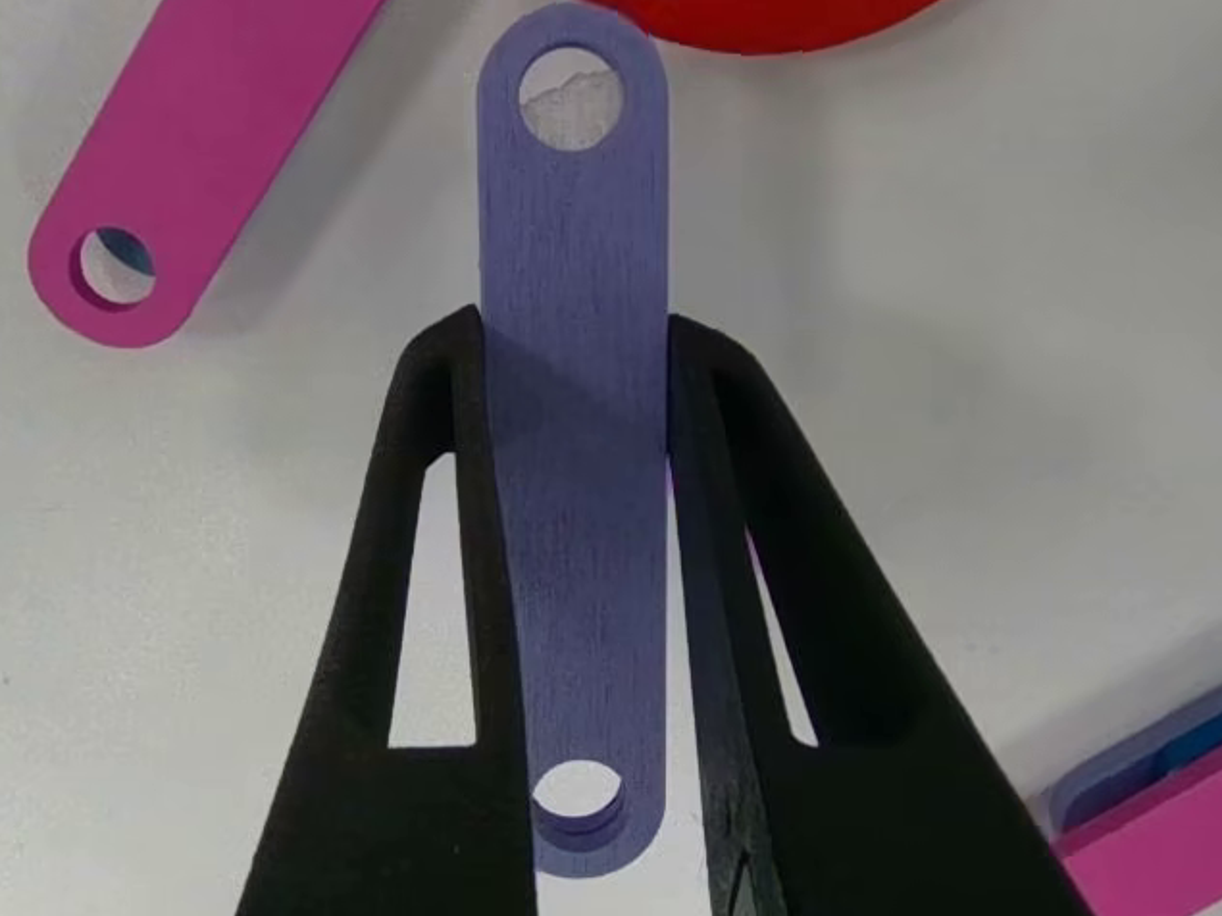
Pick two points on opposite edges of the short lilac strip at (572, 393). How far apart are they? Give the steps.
Physical span ≈ 9.0 cm
Edge pixels: (572, 4), (572, 878)
Span in pixels = 878 - 4 = 874 px
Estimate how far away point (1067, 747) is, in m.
0.178
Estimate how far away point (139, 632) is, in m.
0.170
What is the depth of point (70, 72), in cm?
14.5
